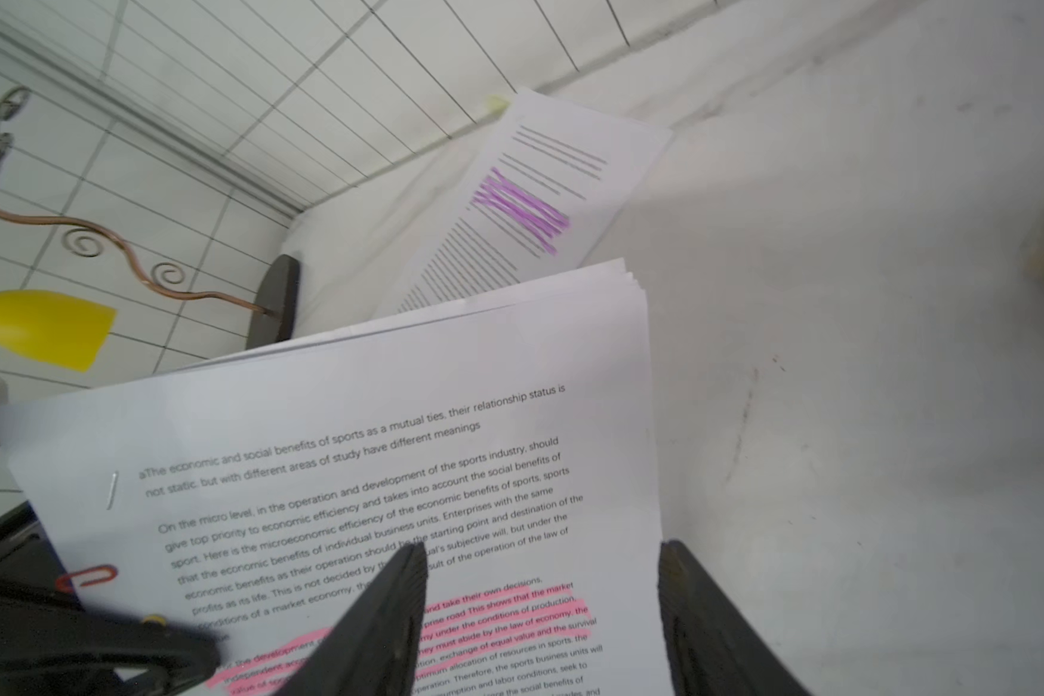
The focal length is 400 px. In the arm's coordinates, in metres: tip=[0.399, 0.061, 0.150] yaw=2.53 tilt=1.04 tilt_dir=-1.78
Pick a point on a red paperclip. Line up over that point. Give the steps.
Red paperclip: at (110, 570)
Spot straight below the gripper: (696, 559)
Error right in the picture ≈ -0.153 m
Error up in the picture ≈ -0.005 m
Picture right, in the arm's axes = (cos(yaw), sin(yaw)) = (cos(2.53), sin(2.53)) = (-0.819, 0.574)
Picture up, in the arm's axes = (-sin(yaw), cos(yaw)) = (-0.574, -0.819)
Move = error right × picture right + error up × picture up = -0.153 × (-0.819, 0.574) + (-0.005) × (-0.574, -0.819) = (0.128, -0.084) m
Target = tip + move = (0.399, 0.061) + (0.128, -0.084) = (0.527, -0.023) m
Distance to move = √(0.128² + (-0.084)²) = 0.153 m
Already lined up (within 0.02 m)? 0.153 ≥ 0.02, so no
